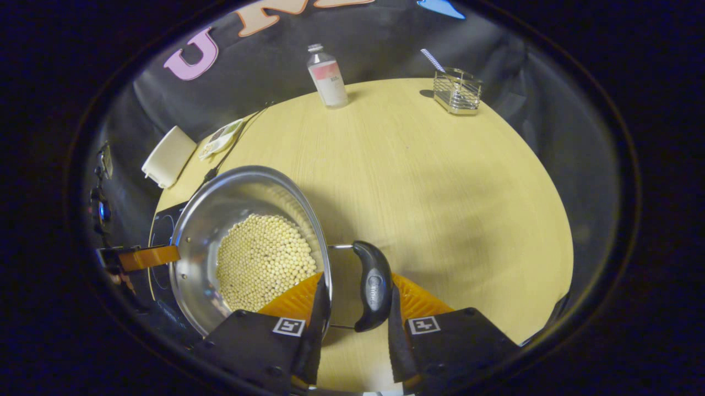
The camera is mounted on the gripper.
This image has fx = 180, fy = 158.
The range from the camera to the spot at pixel (383, 97) is 35 cm.
Comparing the spot at pixel (395, 129) with the spot at pixel (397, 308), the object at greater depth is the spot at pixel (395, 129).
A string stretched from the spot at pixel (296, 120) to the spot at pixel (395, 129) would measure 24 cm.
The camera sees the spot at pixel (459, 210) at a depth of 19 cm.
